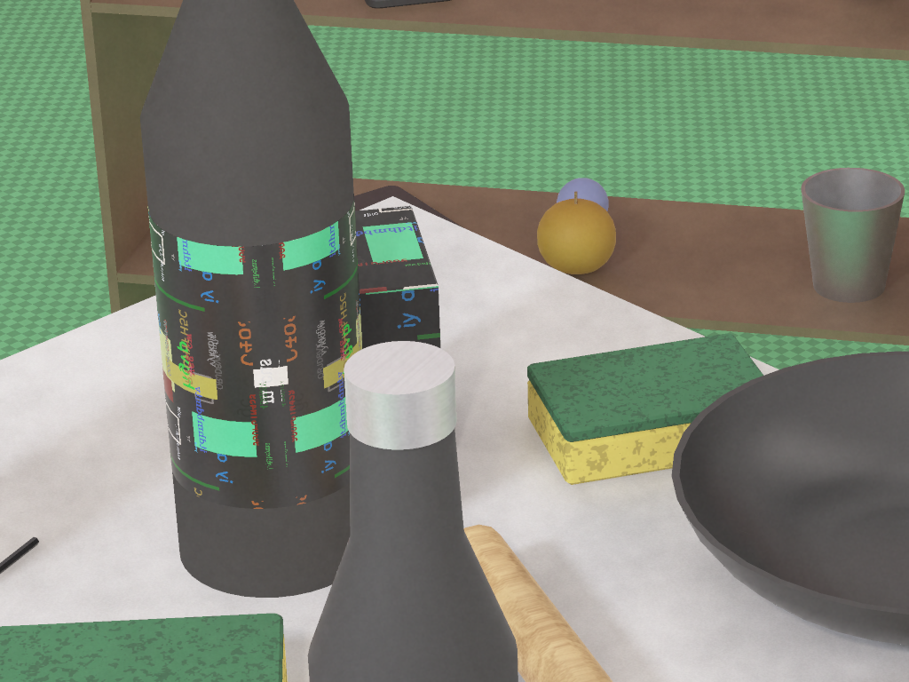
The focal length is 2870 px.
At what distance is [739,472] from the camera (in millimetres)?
1128

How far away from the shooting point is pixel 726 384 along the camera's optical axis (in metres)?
1.179

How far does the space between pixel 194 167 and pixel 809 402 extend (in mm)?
287

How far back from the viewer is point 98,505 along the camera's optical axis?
1.162m

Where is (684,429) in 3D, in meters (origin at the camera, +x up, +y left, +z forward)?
(-0.036, -0.093, 1.164)

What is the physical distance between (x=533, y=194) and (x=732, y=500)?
132.9cm

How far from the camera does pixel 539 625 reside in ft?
3.382

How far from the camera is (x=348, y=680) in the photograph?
0.799 meters

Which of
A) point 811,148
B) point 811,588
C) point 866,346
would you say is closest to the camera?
point 811,588

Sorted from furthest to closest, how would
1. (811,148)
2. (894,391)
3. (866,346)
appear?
(811,148), (866,346), (894,391)

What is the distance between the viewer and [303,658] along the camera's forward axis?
1.062 m

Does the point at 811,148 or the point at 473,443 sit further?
the point at 811,148

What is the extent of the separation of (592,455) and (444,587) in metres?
0.372

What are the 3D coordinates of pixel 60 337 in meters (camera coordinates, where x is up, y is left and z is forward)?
(0.002, 0.177, 1.291)

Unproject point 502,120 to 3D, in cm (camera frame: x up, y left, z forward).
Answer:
(24.3, -5.3, 316.2)

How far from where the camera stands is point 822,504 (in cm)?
113.5

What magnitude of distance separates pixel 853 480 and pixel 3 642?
34.7cm

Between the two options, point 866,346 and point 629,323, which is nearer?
point 629,323

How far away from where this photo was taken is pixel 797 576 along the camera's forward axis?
109.1 centimetres

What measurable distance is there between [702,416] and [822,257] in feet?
3.684

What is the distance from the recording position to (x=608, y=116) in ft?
10.373

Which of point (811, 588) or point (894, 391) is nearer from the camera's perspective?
point (811, 588)

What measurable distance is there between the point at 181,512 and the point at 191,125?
169 mm
